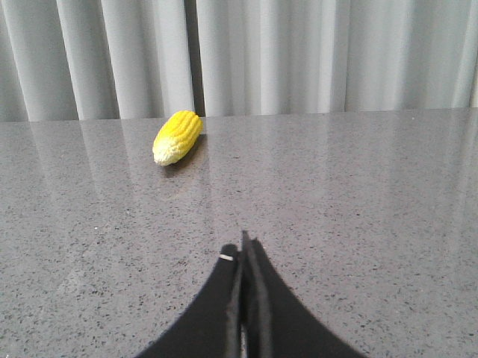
Looking at this frame, should the TCP go left to align with the corn? Return a boolean.
Answer: True
Distance the end effector must still advance to draw level with the corn (cm)? Answer in a sentence.
Answer: In the gripper's forward direction, the gap from the tips to the corn measures 36.0 cm.
